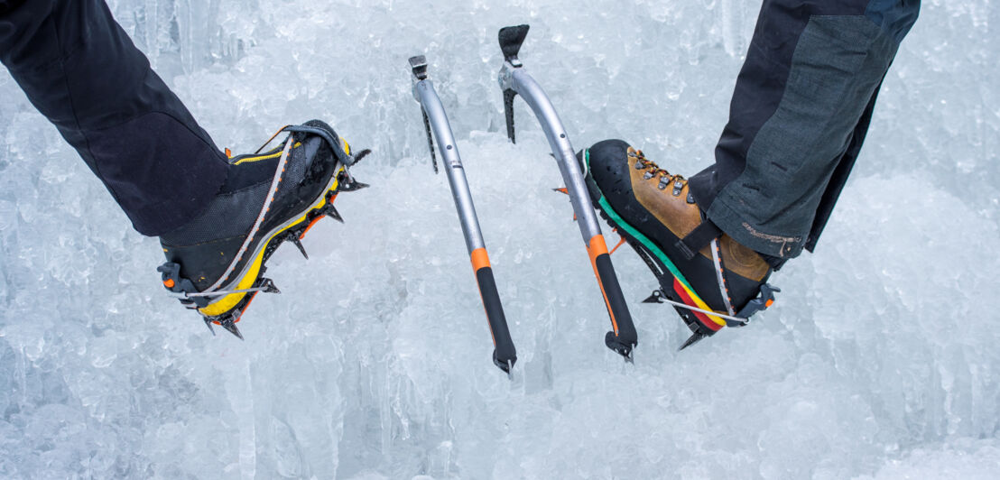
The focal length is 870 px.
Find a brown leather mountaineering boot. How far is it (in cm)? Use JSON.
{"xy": [677, 240], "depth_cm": 120.8}
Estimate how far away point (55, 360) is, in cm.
136.8
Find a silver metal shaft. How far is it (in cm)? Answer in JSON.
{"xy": [558, 149], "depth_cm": 124.1}
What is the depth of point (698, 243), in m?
1.177
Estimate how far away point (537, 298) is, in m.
1.373
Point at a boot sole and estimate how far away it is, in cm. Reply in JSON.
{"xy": [660, 261], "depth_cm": 124.5}
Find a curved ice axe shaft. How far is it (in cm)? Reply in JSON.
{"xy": [573, 181], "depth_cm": 122.6}
